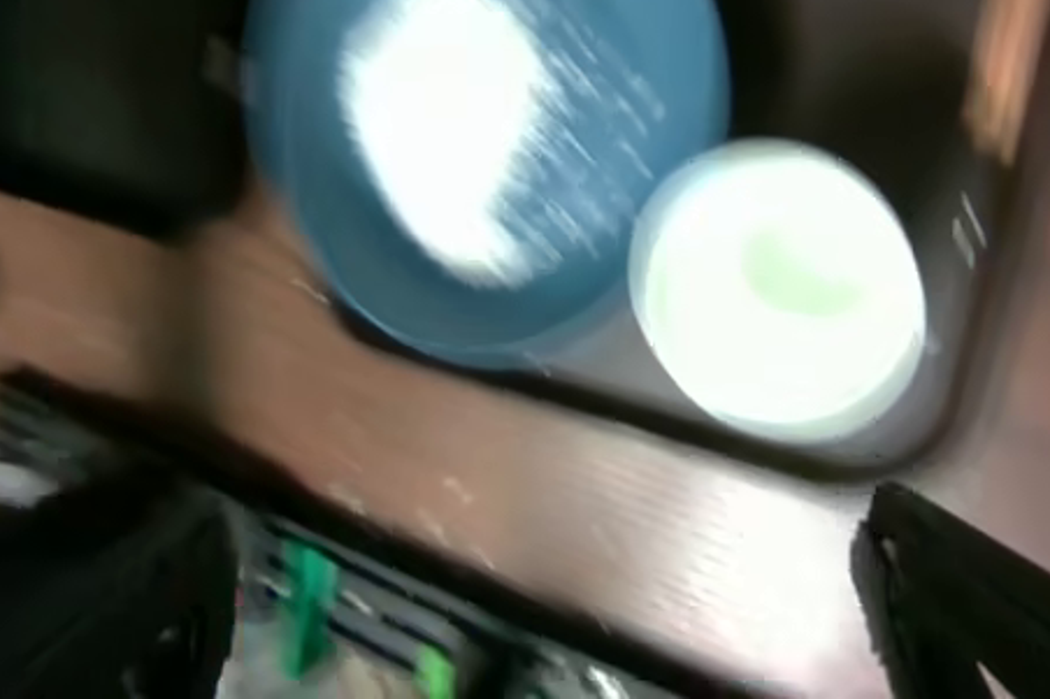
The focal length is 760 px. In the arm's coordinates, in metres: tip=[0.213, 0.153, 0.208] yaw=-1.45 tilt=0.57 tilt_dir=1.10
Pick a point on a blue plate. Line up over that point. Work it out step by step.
Blue plate: pixel (656, 3)
Going straight down, the gripper lands at: (807, 308)
Offset right in the image ≈ -0.058 m
Offset up in the image ≈ 0.115 m
Image right, in the arm's axes = (cos(yaw), sin(yaw)) = (cos(-1.45), sin(-1.45)) = (0.121, -0.993)
Image up, in the arm's axes = (-sin(yaw), cos(yaw)) = (0.993, 0.121)
Move = offset right × image right + offset up × image up = -0.058 × (0.121, -0.993) + 0.115 × (0.993, 0.121) = (0.107, 0.072) m
Goal = tip + move = (0.213, 0.153) + (0.107, 0.072) = (0.320, 0.225) m
Distance to move = √(0.107² + 0.072²) = 0.129 m
Already lined up (within 0.02 m)? 0.129 ≥ 0.02, so no
